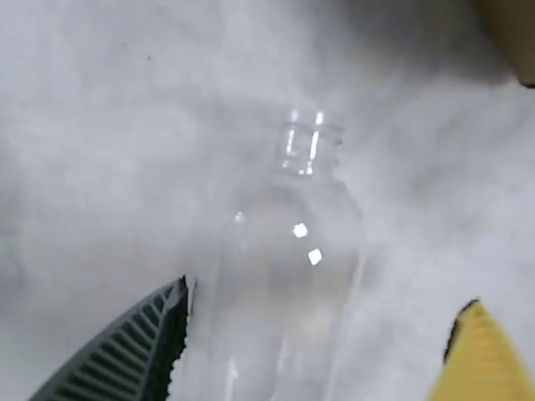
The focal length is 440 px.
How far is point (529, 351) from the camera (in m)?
0.143
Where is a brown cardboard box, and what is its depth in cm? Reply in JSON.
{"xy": [508, 20], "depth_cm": 11.2}
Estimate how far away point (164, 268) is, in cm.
14.4
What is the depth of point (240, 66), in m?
0.129
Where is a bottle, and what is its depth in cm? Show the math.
Pixel: (290, 261)
Edge pixels: (218, 274), (342, 309)
Span in the image = √((342 − 218)² + (309 − 274)²) = 129 px
Actual span ≈ 4.2 cm
Depth = focal length × actual span ÷ span in the image = 440 × 4.2 ÷ 129 = 14.3 cm
